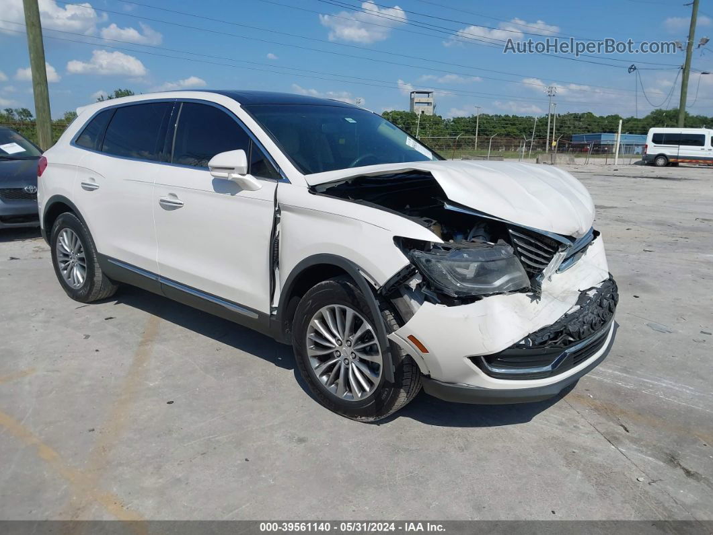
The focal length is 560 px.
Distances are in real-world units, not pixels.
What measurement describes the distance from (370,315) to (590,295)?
133 cm

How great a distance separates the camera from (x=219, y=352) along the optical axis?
4.29 m

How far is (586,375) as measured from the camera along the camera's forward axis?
399cm

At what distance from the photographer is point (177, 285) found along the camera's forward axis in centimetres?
421

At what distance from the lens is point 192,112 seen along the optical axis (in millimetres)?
4199

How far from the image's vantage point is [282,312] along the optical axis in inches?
138

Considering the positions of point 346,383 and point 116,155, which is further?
point 116,155

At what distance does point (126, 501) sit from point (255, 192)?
6.08 feet

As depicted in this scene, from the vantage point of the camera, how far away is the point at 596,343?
10.6ft

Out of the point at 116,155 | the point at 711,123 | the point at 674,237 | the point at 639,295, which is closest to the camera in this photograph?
the point at 116,155

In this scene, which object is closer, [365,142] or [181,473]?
[181,473]

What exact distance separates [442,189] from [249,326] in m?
1.63

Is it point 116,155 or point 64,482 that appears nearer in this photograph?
point 64,482

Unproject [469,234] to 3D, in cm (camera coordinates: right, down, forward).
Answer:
(64, -19, 317)

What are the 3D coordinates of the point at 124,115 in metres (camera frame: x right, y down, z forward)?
(-1.98, -1.30, 4.82)

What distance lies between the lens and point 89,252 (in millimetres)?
5027

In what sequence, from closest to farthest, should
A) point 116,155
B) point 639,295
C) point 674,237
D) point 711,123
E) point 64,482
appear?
1. point 64,482
2. point 116,155
3. point 639,295
4. point 674,237
5. point 711,123

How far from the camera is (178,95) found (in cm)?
438

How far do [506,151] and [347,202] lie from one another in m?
40.6

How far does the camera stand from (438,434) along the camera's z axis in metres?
3.23

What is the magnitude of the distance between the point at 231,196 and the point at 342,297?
3.65ft

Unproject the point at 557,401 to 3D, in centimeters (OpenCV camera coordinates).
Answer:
(129, 86, 362)

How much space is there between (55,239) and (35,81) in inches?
332
